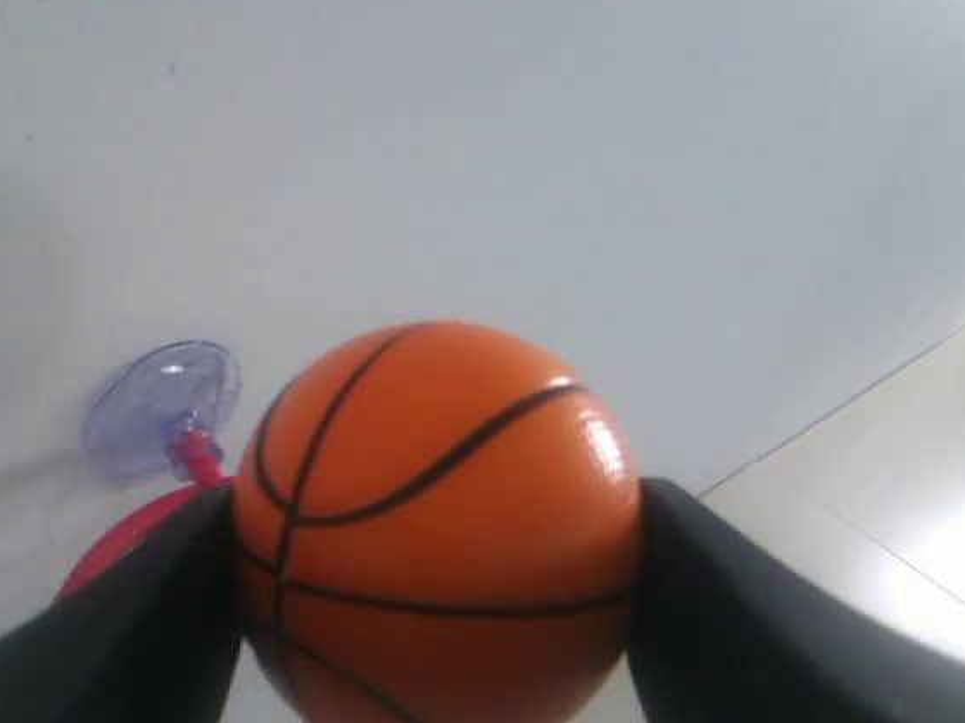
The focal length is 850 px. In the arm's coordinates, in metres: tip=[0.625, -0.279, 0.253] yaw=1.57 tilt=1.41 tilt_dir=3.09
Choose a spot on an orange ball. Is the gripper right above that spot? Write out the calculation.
Orange ball: pixel (439, 492)
Spot straight below the gripper: (445, 581)
Offset right in the picture: about -0.008 m
Offset up in the picture: about -0.011 m (as if seen from straight overhead; perspective puts the point's pixel above the landing spot)
Picture right, in the arm's axes = (cos(yaw), sin(yaw)) = (cos(1.57), sin(1.57)) = (0.001, 1.000)
Picture up, in the arm's axes = (-sin(yaw), cos(yaw)) = (-1.000, 0.001)
Move = offset right * picture right + offset up * picture up = -0.008 * (0.001, 1.000) + (-0.011) * (-1.000, 0.001) = (0.011, -0.008) m
Target = tip + move = (0.625, -0.279) + (0.011, -0.008) = (0.636, -0.287) m
Distance to move = sqrt(0.011^2 + (-0.008)^2) = 0.014 m
Lined up (within 0.02 m)? 0.014 < 0.02, so yes
